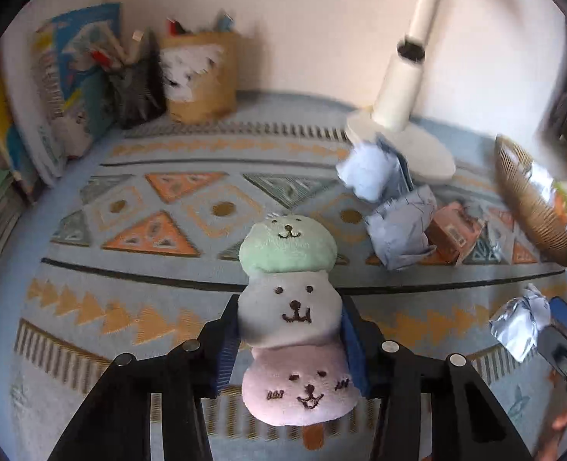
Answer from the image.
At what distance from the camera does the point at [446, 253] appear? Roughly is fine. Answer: 156 mm, roughly.
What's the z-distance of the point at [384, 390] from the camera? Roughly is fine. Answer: It's about 60 mm away.
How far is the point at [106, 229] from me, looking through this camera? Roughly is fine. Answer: The depth is 154 mm.
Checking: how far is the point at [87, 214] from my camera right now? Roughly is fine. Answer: It's 162 mm away.
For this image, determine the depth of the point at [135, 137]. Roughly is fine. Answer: The depth is 244 mm.
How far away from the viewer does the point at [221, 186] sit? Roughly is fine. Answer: It's about 190 mm away.
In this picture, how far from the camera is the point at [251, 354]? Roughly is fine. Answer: 112 mm.
